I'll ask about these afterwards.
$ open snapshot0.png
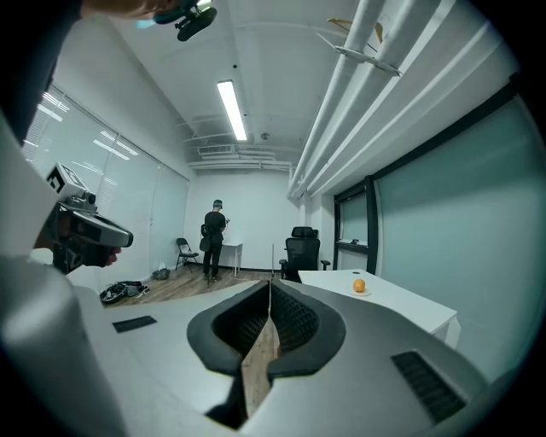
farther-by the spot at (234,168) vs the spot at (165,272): 4.7 feet
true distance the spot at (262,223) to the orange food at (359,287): 9.3 feet
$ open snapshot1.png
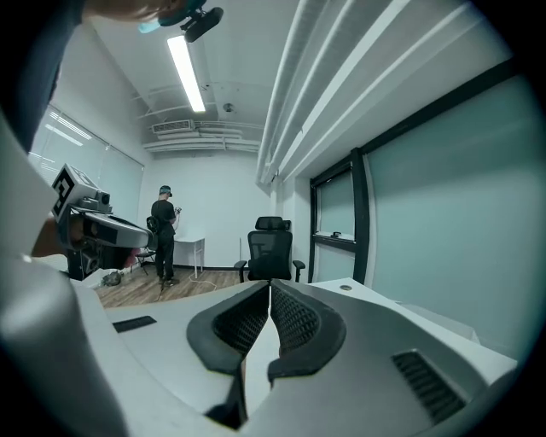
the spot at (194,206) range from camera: 8.6 feet
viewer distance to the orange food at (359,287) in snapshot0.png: 2.0 feet
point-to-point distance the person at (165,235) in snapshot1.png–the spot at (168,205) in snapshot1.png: 1.6 feet
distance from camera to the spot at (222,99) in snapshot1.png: 6.0 feet
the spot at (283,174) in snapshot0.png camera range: 11.5 feet
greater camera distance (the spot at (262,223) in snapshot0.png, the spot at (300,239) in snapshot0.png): The spot at (262,223) in snapshot0.png
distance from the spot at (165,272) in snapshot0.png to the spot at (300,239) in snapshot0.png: 8.9 feet
